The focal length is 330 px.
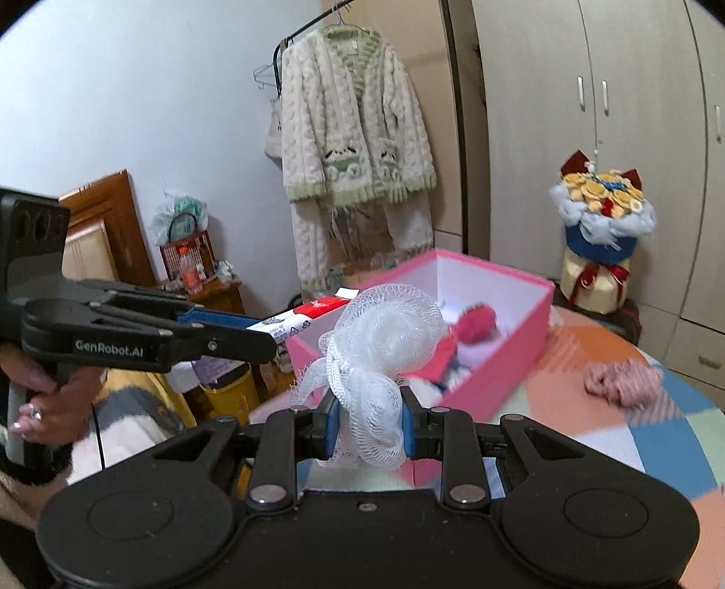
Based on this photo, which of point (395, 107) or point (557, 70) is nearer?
point (557, 70)

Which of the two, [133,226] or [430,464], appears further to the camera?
[133,226]

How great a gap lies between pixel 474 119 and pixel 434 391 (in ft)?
3.858

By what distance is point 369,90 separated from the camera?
94.5 cm

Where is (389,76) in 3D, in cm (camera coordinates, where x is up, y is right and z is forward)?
(84.9, 8.0, 95.1)

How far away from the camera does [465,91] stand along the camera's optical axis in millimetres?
1001

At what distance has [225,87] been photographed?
3.692 ft

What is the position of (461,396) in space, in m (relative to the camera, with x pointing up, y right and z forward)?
(-0.064, 0.080, 0.274)

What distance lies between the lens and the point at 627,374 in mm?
318

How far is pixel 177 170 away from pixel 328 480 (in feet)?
4.648

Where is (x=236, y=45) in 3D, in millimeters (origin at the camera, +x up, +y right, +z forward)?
(1233, -582, 1047)

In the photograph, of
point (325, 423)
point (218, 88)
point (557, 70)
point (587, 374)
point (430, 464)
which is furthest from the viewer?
point (218, 88)

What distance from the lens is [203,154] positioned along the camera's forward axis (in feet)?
4.016

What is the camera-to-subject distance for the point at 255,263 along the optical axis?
1.599m

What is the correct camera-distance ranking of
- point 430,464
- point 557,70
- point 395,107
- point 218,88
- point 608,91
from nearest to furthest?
point 430,464
point 608,91
point 557,70
point 395,107
point 218,88

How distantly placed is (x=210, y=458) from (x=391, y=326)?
0.086 metres

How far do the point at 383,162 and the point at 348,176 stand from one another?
15.7 cm

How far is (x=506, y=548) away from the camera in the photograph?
41 millimetres

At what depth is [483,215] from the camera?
1.273 meters

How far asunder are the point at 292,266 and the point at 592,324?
1.496 metres

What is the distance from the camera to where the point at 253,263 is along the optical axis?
5.218ft

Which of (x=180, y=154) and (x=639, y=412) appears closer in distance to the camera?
(x=639, y=412)

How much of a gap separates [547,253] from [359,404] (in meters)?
1.029
